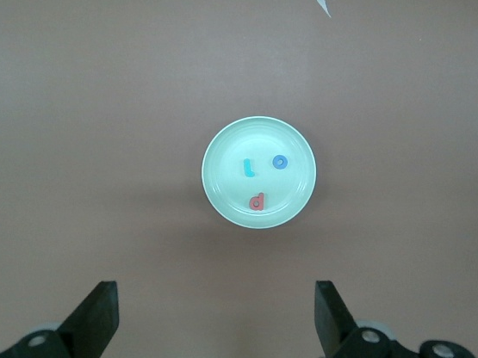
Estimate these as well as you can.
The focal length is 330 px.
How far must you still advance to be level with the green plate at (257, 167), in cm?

Looks like 43.4 centimetres.

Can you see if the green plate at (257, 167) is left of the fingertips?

No

